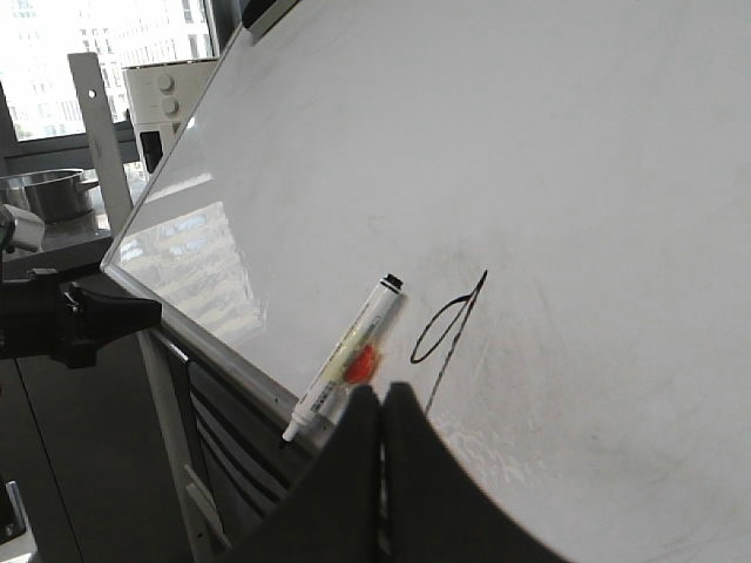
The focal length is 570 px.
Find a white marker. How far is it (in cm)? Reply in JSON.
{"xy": [377, 310], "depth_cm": 38.2}
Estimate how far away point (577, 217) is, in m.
0.328
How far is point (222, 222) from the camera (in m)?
0.650
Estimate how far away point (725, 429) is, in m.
0.238
